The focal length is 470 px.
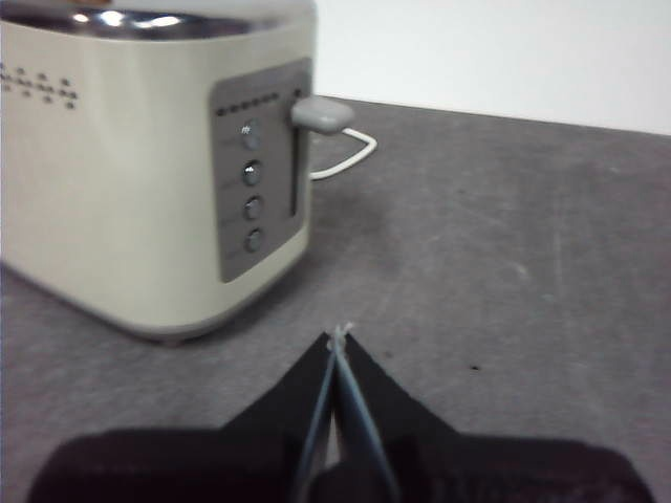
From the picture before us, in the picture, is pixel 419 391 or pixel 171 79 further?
pixel 419 391

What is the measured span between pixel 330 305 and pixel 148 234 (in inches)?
5.27

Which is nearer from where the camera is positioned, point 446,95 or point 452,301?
point 452,301

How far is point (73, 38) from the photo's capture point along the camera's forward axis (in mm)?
177

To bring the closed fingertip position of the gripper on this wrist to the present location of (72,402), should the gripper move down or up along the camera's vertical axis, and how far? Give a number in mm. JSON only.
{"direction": "down", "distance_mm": 52}

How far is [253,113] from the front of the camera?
0.749 feet

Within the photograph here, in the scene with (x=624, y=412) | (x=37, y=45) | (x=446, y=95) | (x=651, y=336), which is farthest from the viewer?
(x=446, y=95)

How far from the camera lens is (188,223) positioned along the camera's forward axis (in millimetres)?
226

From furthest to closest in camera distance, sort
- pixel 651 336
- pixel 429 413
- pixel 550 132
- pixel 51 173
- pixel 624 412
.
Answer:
pixel 550 132 > pixel 651 336 > pixel 624 412 > pixel 51 173 > pixel 429 413

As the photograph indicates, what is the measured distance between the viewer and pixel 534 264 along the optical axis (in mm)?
378

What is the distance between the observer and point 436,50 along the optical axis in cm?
68.7

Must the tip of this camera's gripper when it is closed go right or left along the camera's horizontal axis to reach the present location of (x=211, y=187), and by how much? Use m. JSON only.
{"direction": "left", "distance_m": 0.062}

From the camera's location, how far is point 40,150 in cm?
21.9

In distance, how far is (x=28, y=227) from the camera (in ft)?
0.845

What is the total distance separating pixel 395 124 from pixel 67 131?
500mm

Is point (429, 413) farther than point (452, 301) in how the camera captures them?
No

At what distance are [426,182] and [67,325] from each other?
348mm

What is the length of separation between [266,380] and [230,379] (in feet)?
0.065

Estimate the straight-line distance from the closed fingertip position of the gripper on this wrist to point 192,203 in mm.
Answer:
123

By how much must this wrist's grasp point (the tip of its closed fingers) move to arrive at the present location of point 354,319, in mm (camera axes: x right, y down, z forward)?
(7, 19, 175)

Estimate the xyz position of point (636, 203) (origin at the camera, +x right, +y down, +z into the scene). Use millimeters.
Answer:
(298, -47, 484)

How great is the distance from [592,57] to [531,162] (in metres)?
0.217

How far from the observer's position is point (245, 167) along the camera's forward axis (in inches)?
9.32

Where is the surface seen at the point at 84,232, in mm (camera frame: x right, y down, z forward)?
(-127, -9, 233)

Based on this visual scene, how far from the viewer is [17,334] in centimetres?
27.7

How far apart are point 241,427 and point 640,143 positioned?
0.728 m

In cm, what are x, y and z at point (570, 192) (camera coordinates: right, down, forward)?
(23.8, -6.1, 49.8)
